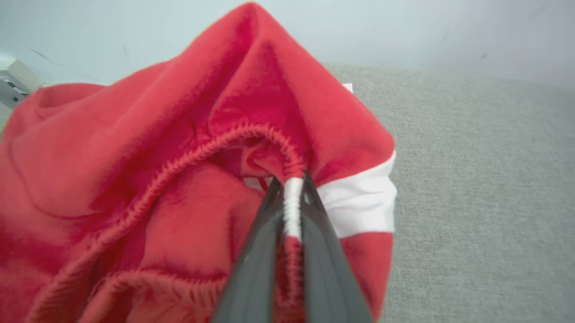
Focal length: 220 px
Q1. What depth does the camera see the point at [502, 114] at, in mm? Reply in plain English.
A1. Somewhere near 204 millimeters.

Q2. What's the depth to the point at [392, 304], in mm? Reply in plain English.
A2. The depth is 113 millimeters.

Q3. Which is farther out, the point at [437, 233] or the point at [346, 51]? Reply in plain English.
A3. the point at [346, 51]

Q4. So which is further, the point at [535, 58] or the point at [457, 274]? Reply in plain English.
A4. The point at [535, 58] is more distant.

